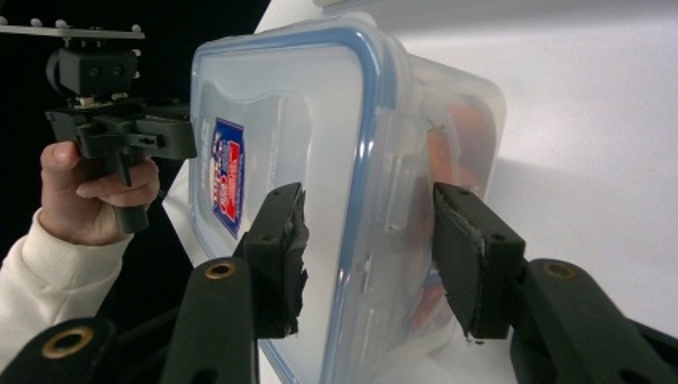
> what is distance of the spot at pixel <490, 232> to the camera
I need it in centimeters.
7.2
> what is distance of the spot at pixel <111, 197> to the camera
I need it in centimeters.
29.4
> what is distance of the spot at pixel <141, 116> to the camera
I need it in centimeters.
27.4
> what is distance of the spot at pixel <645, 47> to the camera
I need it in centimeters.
13.7
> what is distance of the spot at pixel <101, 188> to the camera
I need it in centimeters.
28.3
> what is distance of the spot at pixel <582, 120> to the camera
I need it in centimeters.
14.5
